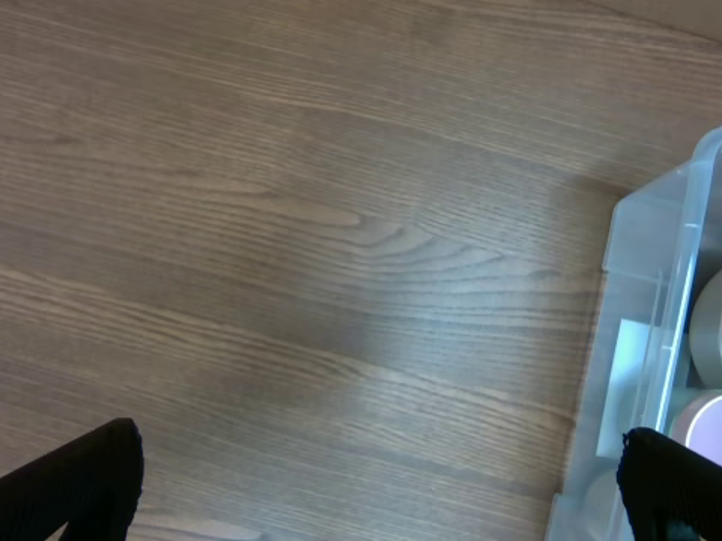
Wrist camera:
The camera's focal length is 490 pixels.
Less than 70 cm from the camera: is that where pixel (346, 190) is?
Yes.
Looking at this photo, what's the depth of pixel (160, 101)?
Around 44.0 cm.
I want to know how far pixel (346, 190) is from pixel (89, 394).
Around 28.1 cm.
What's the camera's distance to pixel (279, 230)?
Around 43.4 cm.
